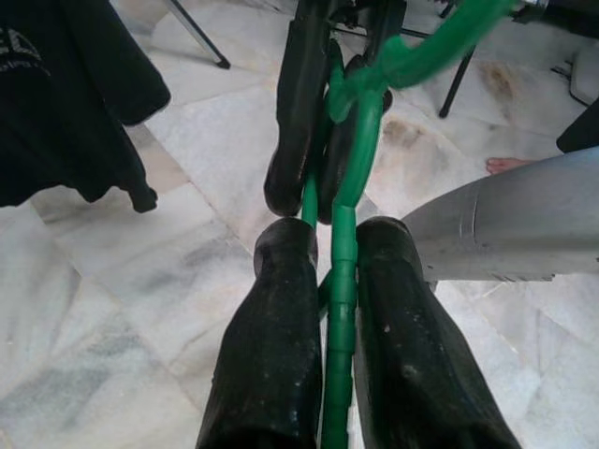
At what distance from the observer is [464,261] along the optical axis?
29.9 centimetres

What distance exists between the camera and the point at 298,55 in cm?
11.9

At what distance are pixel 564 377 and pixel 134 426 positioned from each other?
2.967ft

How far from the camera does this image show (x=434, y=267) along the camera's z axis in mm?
332

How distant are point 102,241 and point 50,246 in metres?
0.106

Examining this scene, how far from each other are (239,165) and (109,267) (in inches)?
14.50

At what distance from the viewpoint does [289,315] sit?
6.5cm

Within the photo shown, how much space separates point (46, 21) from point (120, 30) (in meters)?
0.074

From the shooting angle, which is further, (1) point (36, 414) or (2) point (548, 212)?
(1) point (36, 414)

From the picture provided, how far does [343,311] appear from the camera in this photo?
0.255 feet

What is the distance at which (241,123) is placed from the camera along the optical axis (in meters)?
0.954

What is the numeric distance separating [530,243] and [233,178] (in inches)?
28.68

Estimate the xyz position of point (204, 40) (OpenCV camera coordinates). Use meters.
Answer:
(-0.239, -0.485, 0.956)

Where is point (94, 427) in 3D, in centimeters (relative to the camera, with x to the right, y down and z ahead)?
(-36.8, 36.1, 67.4)

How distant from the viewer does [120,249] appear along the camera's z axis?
804 mm

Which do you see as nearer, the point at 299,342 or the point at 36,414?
the point at 299,342

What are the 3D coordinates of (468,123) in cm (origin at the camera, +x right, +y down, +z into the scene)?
(49.0, -30.1, 105.8)

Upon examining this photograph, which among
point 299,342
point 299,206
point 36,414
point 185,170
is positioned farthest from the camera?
point 185,170

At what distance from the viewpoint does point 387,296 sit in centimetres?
7.0

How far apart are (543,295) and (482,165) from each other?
0.366 m

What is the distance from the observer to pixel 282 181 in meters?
0.114

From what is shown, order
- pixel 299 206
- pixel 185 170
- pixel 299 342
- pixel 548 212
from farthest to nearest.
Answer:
pixel 185 170 > pixel 548 212 > pixel 299 206 > pixel 299 342

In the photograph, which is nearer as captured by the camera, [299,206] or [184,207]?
[299,206]
